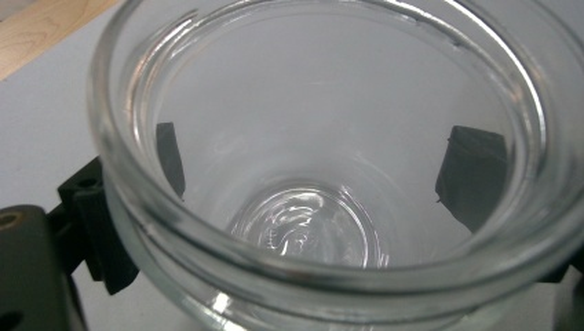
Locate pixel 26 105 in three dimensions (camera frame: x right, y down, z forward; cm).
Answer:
(-16.6, -3.8, 18.5)

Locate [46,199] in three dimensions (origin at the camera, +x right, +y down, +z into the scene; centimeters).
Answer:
(-12.7, 1.7, 15.3)

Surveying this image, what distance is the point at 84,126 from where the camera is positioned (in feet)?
0.583

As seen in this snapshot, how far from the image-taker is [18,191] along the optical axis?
0.156 m

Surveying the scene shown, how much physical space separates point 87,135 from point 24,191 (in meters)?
0.041

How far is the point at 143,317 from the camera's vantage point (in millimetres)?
126

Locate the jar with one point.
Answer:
[310,166]

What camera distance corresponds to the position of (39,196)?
6.07 inches

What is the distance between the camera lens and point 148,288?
132 millimetres

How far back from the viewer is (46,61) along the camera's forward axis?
0.206 metres

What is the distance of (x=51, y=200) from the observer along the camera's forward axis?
153mm

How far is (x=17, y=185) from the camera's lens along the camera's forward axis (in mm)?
157
